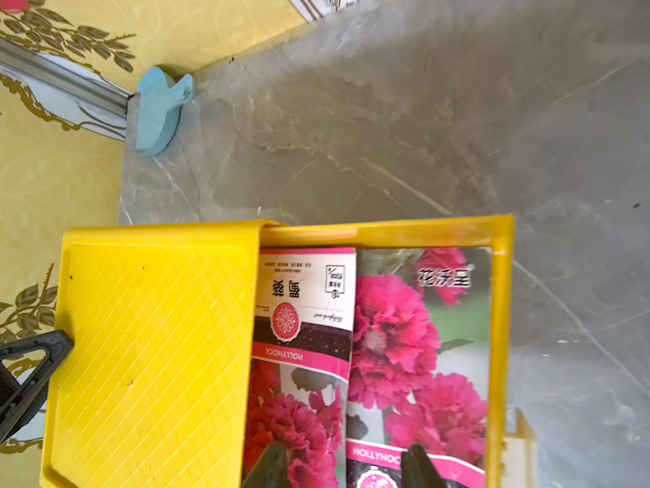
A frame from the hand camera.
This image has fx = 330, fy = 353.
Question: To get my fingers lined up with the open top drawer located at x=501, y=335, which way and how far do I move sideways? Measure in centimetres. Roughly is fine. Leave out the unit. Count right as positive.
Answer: 8

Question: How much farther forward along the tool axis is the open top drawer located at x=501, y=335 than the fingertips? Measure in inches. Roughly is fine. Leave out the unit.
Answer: 3

